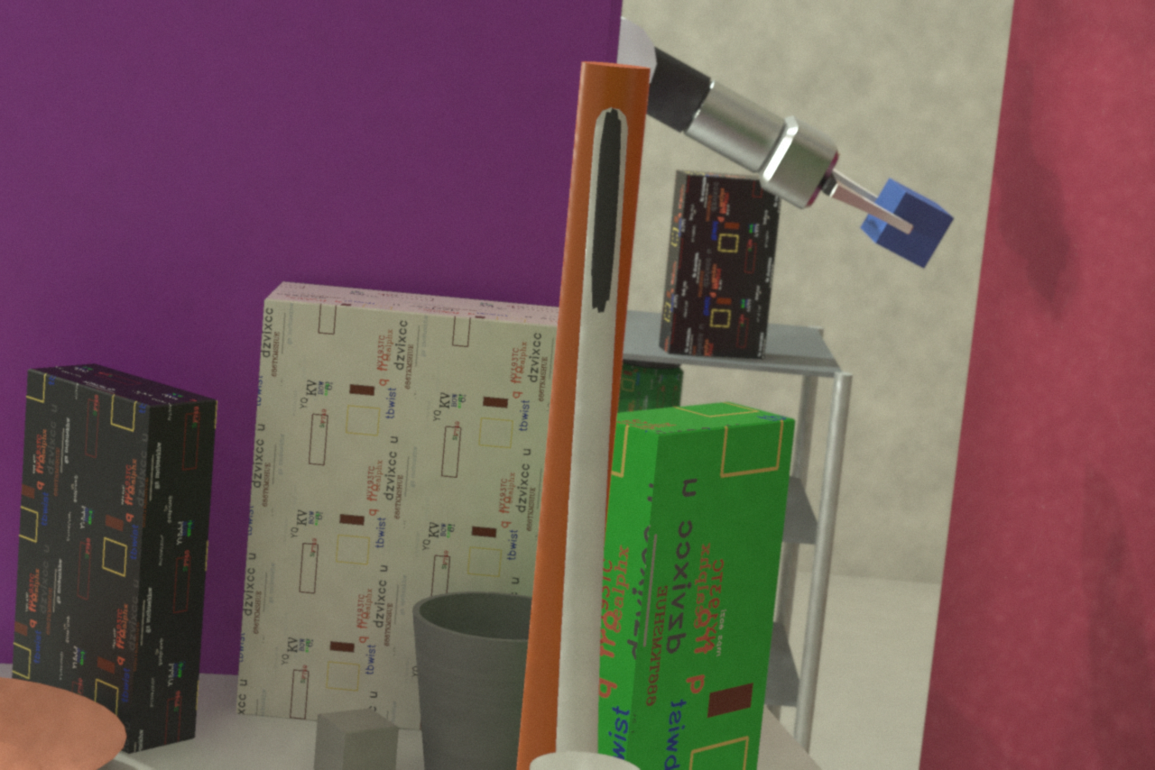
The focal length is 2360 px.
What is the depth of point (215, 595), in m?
1.18
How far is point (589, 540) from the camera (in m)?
0.64
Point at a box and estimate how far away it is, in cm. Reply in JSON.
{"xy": [384, 485], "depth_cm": 111.2}
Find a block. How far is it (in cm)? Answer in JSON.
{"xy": [355, 741], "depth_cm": 104.4}
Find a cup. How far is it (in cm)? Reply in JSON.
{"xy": [471, 678], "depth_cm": 103.5}
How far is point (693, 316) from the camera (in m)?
2.21
